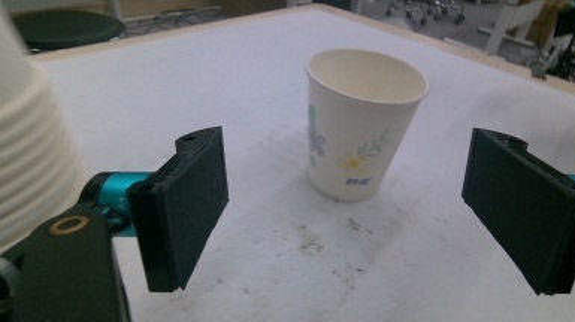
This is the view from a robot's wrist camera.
(1) Judging by the image, how wide do you think the cup at pixel (366, 124) is (cm)?
Solution: 5.8 cm
(2) How long is the cup at pixel (366, 124) physically (cm)?
Solution: 9.6 cm
